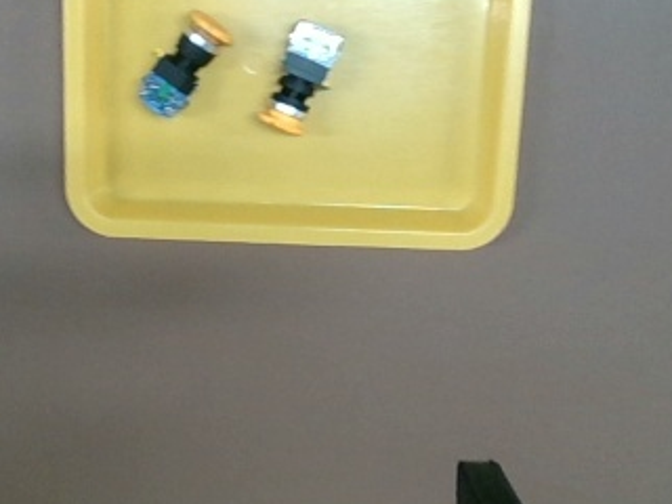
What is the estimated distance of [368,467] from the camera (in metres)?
0.695

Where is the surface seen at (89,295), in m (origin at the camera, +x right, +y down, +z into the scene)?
(-0.199, 0.034, 0.644)

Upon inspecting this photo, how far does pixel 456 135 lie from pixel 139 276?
0.890 feet

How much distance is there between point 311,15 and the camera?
0.595m

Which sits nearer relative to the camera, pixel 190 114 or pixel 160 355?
pixel 190 114

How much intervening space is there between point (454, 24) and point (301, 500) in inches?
16.06

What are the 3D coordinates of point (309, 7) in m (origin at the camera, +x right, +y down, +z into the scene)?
(-0.020, -0.183, 0.593)

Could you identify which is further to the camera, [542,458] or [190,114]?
[542,458]

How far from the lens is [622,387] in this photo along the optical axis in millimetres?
685

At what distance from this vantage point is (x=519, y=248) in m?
0.649

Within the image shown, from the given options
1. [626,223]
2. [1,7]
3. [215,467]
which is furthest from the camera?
[215,467]

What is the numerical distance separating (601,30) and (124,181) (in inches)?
14.88

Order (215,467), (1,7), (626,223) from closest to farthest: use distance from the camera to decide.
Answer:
(1,7) < (626,223) < (215,467)

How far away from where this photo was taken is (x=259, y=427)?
2.235ft

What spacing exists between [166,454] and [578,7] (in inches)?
18.95

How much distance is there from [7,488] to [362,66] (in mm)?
461

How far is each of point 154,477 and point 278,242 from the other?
238 millimetres

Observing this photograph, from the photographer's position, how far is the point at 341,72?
1.994 feet

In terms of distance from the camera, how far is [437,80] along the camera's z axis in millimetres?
613

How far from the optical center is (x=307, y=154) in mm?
623

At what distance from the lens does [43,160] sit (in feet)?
2.013

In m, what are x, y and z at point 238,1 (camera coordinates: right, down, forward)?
(-0.073, -0.187, 0.589)

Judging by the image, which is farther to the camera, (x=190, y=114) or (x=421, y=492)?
(x=421, y=492)
